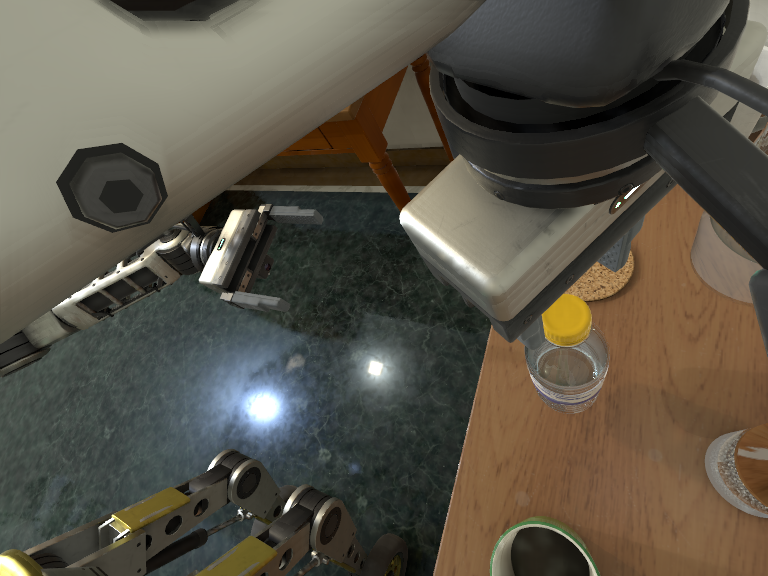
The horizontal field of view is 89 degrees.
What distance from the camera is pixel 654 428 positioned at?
0.382 m

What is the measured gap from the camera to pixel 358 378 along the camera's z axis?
4.678 ft

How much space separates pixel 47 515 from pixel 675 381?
2437 mm

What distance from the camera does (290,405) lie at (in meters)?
1.491

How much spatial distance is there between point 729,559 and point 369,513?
1.063 meters

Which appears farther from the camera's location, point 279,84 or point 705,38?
point 705,38

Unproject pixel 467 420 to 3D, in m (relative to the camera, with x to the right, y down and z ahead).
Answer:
(0.261, 0.414, 1.217)

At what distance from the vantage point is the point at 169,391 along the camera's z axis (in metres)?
1.772

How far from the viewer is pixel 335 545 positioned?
82.6 centimetres

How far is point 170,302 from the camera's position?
2036 millimetres

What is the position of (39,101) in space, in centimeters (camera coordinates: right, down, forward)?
(-1.9, -1.0, 2.1)

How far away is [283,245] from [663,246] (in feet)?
5.415

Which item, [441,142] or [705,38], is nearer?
[705,38]

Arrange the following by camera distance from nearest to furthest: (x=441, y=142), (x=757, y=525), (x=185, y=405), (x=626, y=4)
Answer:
(x=626, y=4), (x=757, y=525), (x=441, y=142), (x=185, y=405)

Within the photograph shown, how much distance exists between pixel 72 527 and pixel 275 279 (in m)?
1.352

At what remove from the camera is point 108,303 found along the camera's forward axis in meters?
0.572

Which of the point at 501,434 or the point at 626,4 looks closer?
the point at 626,4

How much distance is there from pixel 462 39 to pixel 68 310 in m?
0.656

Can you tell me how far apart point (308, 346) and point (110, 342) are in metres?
1.278

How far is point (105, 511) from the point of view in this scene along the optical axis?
5.340 feet

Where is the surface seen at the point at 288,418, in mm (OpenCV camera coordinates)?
(-360, 493, 1471)

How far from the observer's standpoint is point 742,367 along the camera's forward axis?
0.375 meters

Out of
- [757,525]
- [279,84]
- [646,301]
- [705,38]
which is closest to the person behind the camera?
[279,84]
